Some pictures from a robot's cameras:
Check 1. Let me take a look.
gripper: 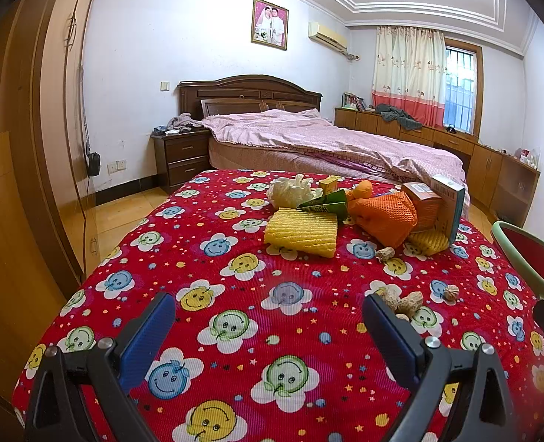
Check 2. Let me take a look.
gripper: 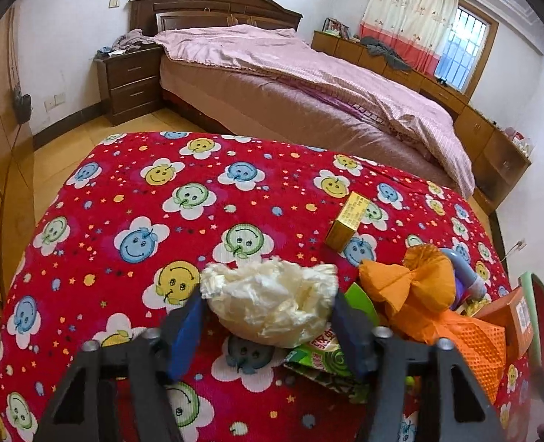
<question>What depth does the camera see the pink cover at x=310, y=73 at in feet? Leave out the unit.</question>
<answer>2.7</answer>
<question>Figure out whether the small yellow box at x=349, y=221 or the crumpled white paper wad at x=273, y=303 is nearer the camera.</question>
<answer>crumpled white paper wad</answer>
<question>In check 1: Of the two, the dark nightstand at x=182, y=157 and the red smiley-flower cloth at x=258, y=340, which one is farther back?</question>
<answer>dark nightstand</answer>
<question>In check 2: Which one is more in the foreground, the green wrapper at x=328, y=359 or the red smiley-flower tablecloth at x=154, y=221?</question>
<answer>green wrapper</answer>
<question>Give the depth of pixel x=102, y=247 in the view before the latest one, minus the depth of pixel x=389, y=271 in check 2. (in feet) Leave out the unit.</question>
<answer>3.3</answer>
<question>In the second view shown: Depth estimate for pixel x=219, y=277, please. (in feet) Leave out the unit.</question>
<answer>0.3</answer>
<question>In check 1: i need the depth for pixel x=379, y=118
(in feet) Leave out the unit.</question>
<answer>9.6</answer>
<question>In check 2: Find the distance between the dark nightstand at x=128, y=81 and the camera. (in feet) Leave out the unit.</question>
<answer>3.5</answer>
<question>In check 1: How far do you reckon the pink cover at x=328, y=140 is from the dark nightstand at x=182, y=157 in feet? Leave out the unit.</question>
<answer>3.8</answer>
